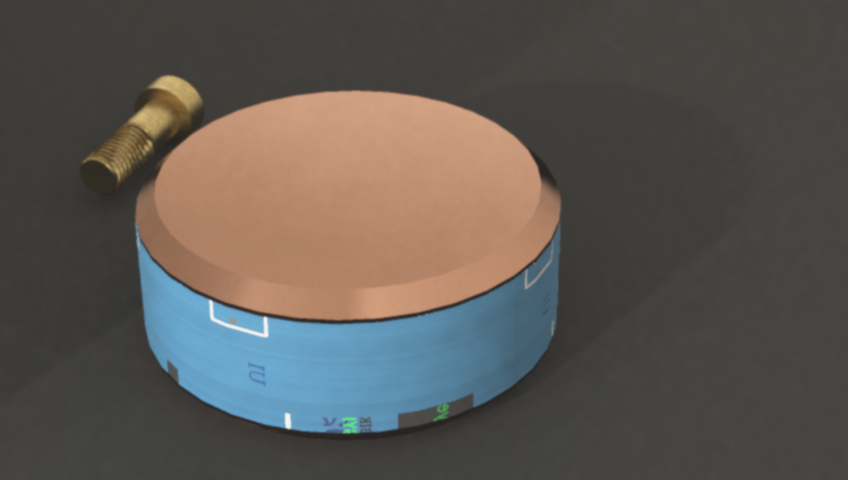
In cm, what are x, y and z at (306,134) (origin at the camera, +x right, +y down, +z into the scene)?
(-2.4, -2.2, 41.3)

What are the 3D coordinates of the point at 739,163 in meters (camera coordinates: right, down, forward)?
(0.075, -0.018, 0.472)

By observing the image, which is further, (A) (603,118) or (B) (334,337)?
(A) (603,118)

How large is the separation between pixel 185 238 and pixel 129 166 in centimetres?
8.2

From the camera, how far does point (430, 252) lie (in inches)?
14.74

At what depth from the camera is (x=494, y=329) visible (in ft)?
1.237

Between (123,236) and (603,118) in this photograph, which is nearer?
(123,236)

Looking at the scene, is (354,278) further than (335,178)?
No

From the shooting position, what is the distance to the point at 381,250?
37.5 cm

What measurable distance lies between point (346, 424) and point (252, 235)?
0.132ft

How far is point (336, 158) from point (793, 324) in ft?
0.333

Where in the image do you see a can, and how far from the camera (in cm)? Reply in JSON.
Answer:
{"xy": [349, 264], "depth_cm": 37.1}

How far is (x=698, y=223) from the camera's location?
0.449 m

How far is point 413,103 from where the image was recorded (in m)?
0.424

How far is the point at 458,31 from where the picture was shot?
53.1 centimetres

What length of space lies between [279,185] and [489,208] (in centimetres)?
4.3

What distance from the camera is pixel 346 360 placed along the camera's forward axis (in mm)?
368

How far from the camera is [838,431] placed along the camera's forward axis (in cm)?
38.4
